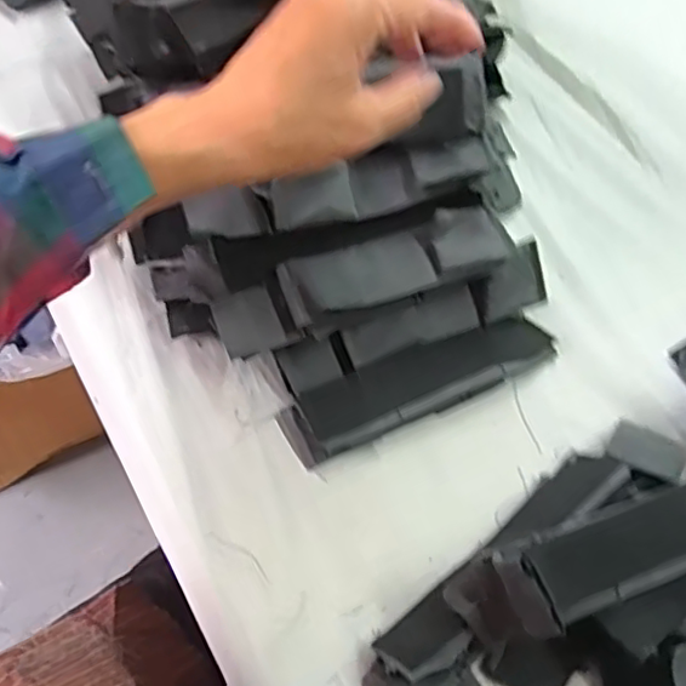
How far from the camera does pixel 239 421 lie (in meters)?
0.465

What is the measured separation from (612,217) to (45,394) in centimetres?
86.5

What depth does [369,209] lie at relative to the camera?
0.470m

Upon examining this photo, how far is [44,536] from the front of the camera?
3.692ft

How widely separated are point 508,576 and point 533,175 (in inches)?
14.87

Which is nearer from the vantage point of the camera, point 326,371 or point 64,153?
point 64,153

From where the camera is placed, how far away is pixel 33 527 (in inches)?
44.45

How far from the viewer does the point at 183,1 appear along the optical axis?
482mm

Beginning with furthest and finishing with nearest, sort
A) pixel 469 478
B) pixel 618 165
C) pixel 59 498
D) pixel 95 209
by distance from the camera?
1. pixel 59 498
2. pixel 618 165
3. pixel 469 478
4. pixel 95 209

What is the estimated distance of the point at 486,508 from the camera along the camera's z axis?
439mm

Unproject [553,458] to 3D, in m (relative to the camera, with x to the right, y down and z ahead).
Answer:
(0.138, 0.079, 0.465)

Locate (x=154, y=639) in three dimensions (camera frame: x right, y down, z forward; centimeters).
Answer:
(-15.0, 23.4, 52.0)

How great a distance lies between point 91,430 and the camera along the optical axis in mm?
1166

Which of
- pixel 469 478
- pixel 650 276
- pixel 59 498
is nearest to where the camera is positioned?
pixel 469 478

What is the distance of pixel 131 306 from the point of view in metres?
0.505

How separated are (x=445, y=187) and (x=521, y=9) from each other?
0.347m

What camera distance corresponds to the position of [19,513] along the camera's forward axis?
1136mm

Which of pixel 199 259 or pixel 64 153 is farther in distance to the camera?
pixel 199 259

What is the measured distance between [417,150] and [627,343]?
20.8cm

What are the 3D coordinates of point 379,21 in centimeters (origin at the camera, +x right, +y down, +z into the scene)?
(1.4, -13.0, 32.4)

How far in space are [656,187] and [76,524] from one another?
98.0cm

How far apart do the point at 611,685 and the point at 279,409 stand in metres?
0.262

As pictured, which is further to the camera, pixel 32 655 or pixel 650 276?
pixel 650 276
